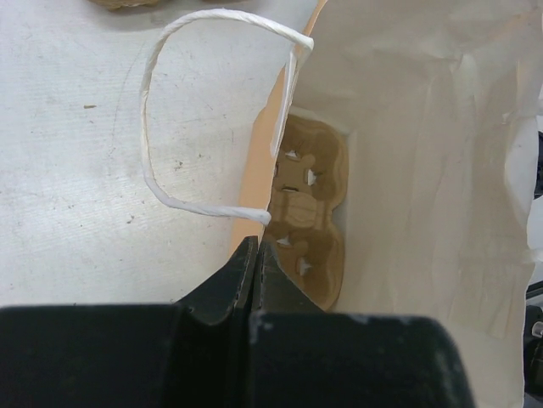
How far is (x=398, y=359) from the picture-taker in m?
0.030

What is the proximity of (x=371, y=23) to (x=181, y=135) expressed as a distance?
0.235 metres

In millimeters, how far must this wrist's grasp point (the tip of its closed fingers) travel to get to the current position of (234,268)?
44

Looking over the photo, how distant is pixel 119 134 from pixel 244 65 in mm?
169

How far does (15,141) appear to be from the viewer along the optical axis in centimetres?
33.5

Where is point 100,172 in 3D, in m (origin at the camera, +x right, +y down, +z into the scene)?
(-0.180, -0.038, 0.353)

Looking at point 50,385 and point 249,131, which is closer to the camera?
point 50,385

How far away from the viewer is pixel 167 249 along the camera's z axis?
0.364m

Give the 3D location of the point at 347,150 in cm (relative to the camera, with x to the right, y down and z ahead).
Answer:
(8.0, -5.9, 34.4)

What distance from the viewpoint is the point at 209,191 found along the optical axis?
1.253 ft

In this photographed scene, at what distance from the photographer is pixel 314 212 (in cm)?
35.1

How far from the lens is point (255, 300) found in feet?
0.270

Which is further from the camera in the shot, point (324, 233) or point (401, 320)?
point (324, 233)

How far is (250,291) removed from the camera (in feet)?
0.290

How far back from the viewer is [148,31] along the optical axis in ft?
1.245

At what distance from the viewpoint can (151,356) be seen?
0.101ft

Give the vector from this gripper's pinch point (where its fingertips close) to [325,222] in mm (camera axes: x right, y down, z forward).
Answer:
(63, -2, 198)

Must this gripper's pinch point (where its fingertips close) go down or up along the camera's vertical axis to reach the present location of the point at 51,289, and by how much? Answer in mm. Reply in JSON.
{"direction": "down", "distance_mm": 65}

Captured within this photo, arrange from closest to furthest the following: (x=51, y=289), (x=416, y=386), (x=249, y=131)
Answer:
1. (x=416, y=386)
2. (x=51, y=289)
3. (x=249, y=131)

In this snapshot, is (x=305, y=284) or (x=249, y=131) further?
(x=249, y=131)

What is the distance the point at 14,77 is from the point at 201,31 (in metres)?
0.204

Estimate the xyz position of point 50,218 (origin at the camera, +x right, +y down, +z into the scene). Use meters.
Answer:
(-0.224, 0.010, 0.337)

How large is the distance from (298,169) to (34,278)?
0.289m

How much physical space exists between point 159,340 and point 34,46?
43.5cm

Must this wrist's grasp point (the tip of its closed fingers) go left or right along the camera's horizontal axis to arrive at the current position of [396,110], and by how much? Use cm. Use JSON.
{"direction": "right", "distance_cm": 10.5}

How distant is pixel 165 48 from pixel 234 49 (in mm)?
82

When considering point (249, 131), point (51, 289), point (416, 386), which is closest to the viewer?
point (416, 386)
